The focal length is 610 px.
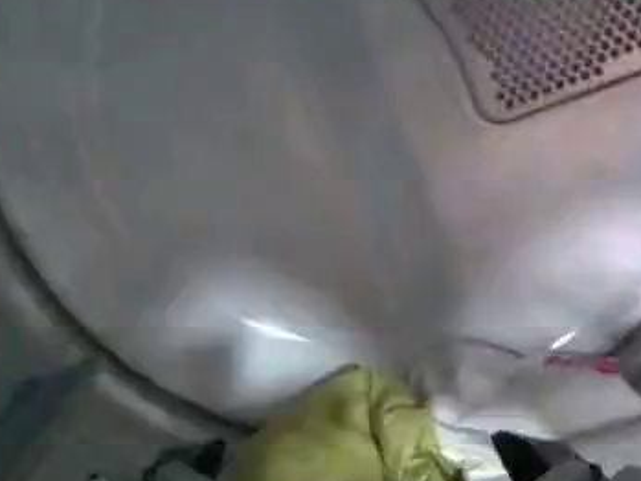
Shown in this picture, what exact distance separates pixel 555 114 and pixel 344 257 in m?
0.20

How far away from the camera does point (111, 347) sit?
53.0 cm

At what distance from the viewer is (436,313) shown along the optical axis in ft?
1.72

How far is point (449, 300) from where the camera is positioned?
521mm

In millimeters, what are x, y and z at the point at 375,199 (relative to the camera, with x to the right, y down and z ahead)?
(45, -34, 501)

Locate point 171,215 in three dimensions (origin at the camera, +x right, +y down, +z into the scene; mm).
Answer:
(-125, -21, 512)

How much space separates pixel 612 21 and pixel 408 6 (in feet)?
0.49

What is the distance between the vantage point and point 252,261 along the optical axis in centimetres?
52.4

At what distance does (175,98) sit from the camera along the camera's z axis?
480 millimetres

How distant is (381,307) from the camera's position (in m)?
0.53

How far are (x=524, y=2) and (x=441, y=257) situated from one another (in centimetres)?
20.5

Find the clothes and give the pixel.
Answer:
[344,437]

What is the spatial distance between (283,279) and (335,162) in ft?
0.37

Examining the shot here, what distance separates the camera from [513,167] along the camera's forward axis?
484 millimetres

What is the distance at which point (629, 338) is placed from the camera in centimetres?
50.4
